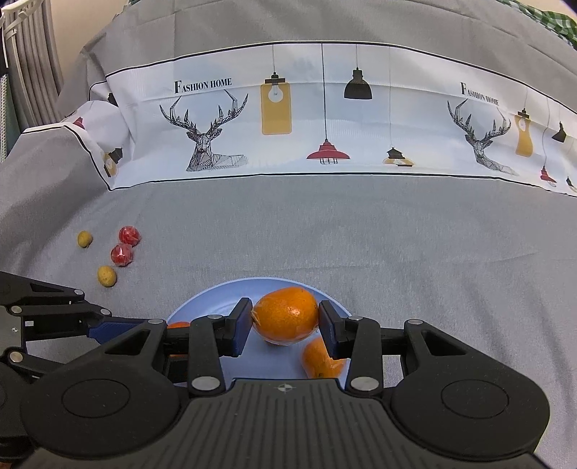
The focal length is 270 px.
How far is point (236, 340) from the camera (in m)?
0.097
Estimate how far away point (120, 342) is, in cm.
7.0
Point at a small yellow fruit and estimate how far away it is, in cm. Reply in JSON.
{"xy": [107, 276], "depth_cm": 28.7}
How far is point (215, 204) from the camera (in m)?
0.408
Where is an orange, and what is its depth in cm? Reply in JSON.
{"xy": [285, 316], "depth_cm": 13.7}
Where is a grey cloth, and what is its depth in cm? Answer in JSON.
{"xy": [475, 258], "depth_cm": 29.4}
